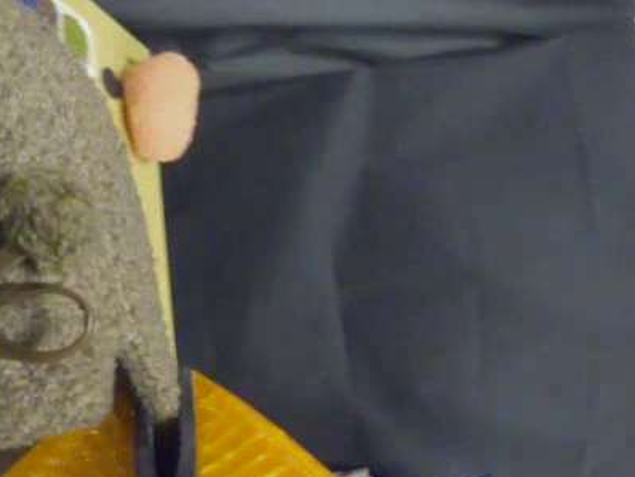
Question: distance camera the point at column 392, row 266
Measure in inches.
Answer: 48.2 in or so.

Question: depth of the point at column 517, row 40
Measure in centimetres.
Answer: Approximately 119.2 cm.

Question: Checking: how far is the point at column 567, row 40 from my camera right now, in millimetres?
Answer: Maybe 1179 mm.

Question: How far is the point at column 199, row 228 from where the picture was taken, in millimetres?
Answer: Looks like 1262 mm.

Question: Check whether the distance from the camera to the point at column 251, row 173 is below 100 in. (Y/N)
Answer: Y

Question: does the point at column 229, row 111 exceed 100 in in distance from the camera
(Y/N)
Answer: N

